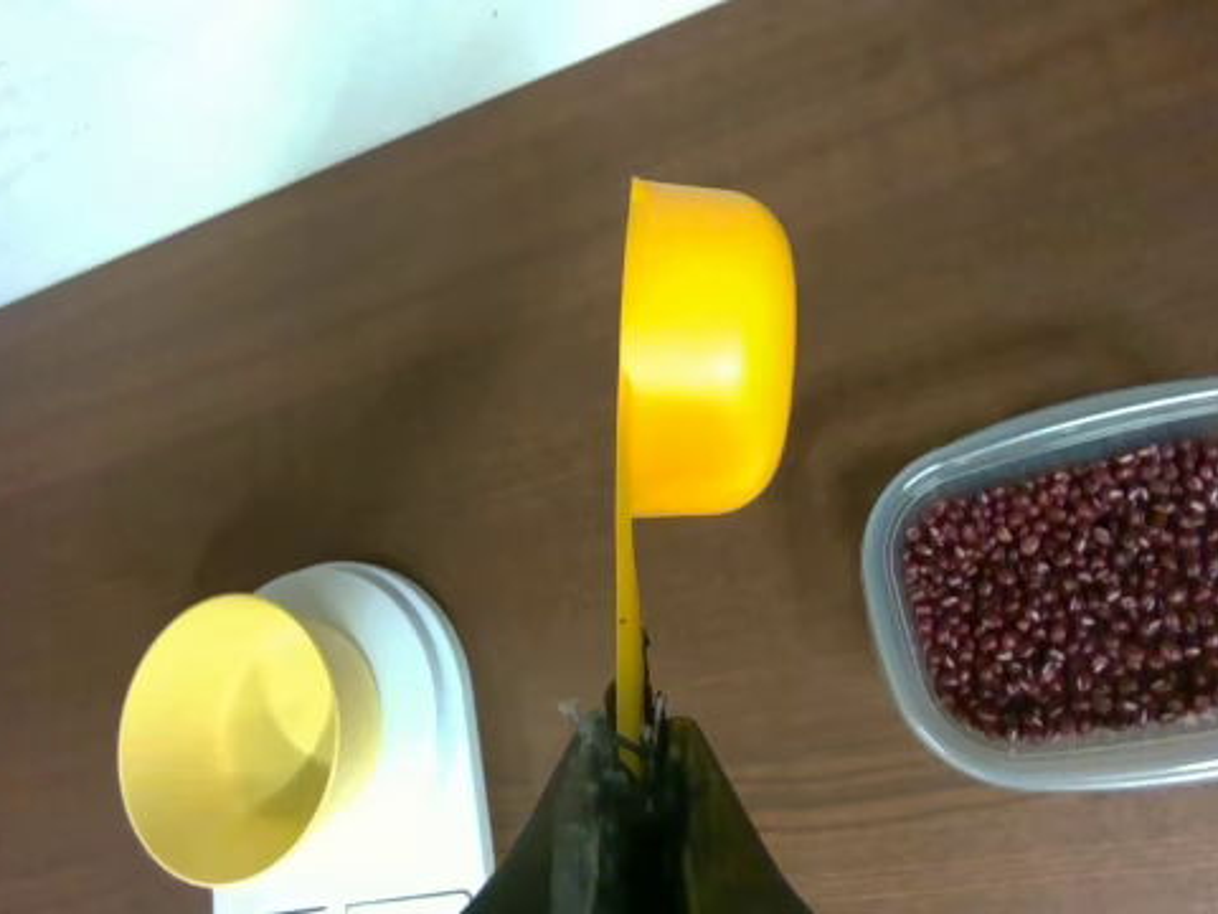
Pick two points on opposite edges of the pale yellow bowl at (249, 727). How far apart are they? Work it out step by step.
Actual size ≈ 12.2 cm
Opposite edges: (138, 834), (339, 633)
Apparent size = √((339 - 138)² + (834 - 633)²) = 284 px
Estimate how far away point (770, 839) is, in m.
0.348
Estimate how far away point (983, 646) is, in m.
0.299
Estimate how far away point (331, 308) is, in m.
0.496
